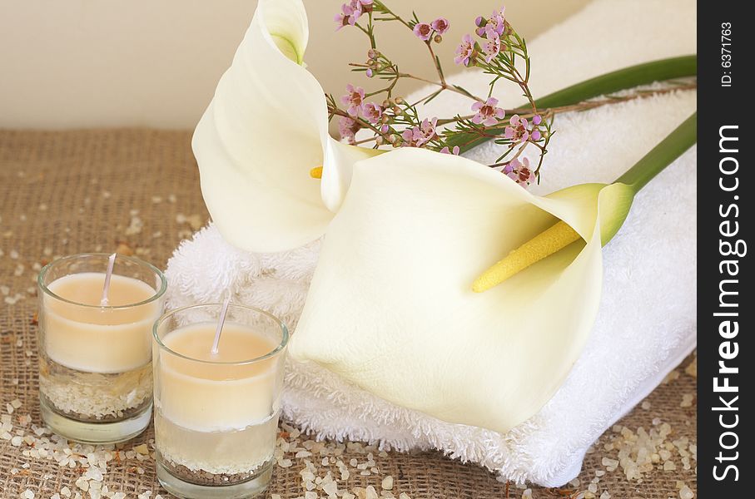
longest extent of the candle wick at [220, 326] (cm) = 2
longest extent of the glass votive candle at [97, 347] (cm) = 7
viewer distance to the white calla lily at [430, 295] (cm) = 50
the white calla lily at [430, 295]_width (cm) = 10
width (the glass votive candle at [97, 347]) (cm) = 4
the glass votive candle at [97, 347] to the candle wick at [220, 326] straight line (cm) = 5
